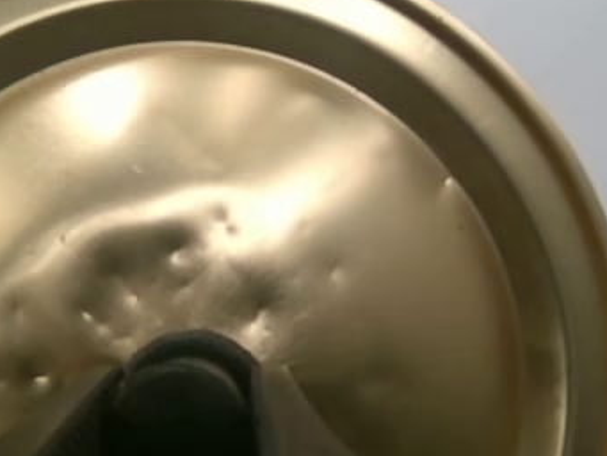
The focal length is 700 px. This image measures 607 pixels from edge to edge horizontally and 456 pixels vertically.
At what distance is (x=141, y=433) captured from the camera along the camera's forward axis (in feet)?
0.37

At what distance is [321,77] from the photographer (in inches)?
6.04

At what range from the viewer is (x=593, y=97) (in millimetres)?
586

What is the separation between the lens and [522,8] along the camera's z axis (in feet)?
2.06

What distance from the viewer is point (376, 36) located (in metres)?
0.15

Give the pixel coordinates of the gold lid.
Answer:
(218, 196)
